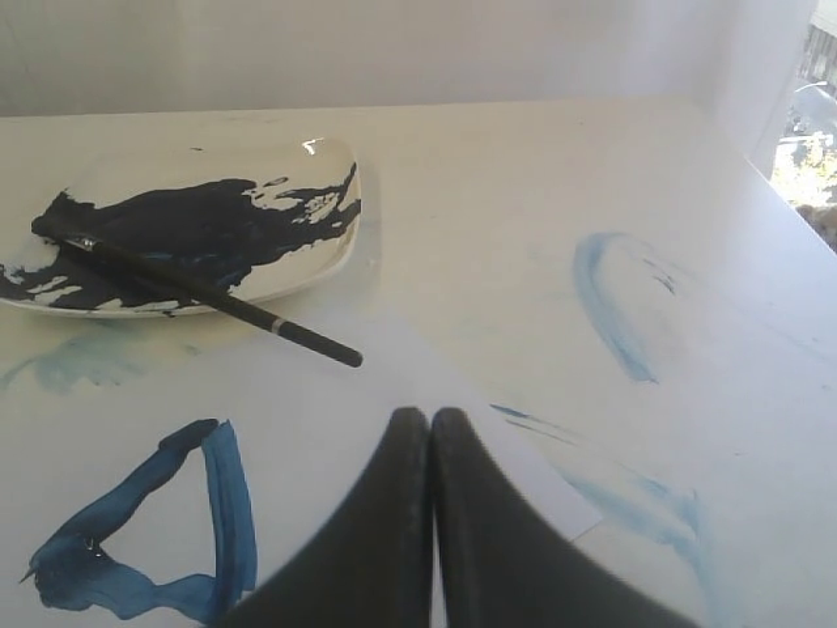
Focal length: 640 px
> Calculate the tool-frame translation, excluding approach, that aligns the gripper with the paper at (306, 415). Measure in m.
0.055 left, 0.103 down
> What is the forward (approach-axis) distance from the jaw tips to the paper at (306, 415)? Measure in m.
0.184
